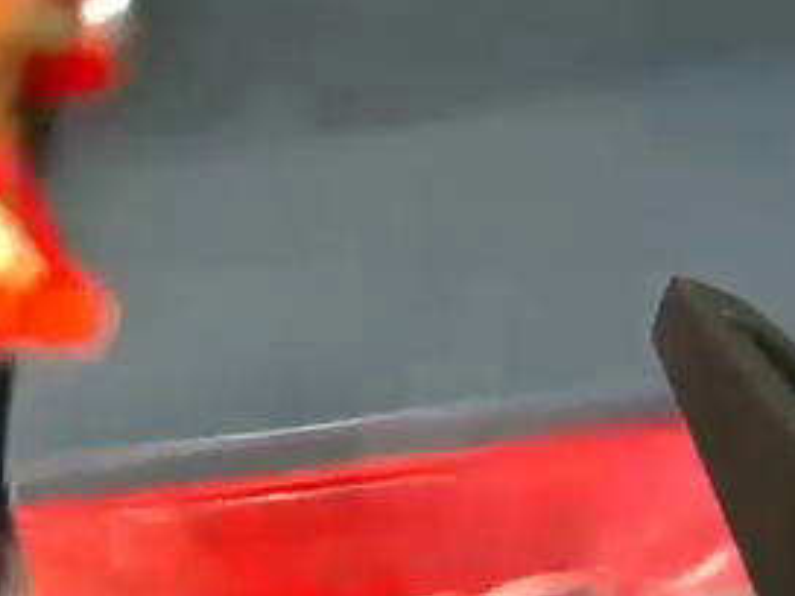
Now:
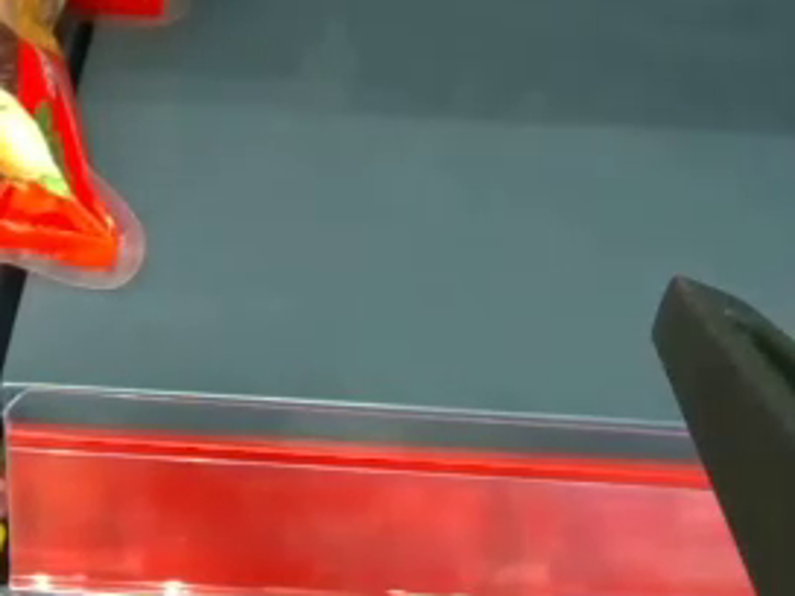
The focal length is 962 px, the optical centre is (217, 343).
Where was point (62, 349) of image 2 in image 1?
[60, 418]
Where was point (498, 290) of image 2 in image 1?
[466, 280]
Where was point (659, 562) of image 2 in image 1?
[675, 513]
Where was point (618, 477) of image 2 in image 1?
[612, 438]
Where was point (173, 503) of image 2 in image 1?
[192, 544]
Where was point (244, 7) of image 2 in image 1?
[189, 57]
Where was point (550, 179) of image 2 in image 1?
[504, 161]
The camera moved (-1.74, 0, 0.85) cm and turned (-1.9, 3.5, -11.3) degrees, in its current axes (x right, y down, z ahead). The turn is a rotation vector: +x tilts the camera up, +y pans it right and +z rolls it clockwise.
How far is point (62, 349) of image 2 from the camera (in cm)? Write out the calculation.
Same point in image 1: (60, 418)
Lens distortion: small
With the camera's turn undone = (60, 418) rotated by (1.9, -3.5, 11.3) degrees = (-9, 349)
Shift in x = -9 - 62 = -71 px
Pixels from centre = -9 - 217 = -226 px
Depth = (focal length × move right - pixels from centre × move ahead) / shift = (962 × (-1.74) - (-226) × 0.85) / (-71) = (-1673.88 - (-192.1)) / (-71) = -1481.78 / (-71) = 20.9 cm
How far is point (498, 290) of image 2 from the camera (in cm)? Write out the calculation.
Same point in image 1: (466, 280)
Lens distortion: small
With the camera's turn undone = (466, 280) rotated by (1.9, -3.5, 11.3) degrees = (415, 293)
Shift in x = 415 - 498 = -83 px
Pixels from centre = 415 - 217 = 198 px
Depth = (focal length × move right - pixels from centre × move ahead) / shift = (962 × (-1.74) - 198 × 0.85) / (-83) = (-1673.88 - 168.3) / (-83) = -1842.18 / (-83) = 22.2 cm
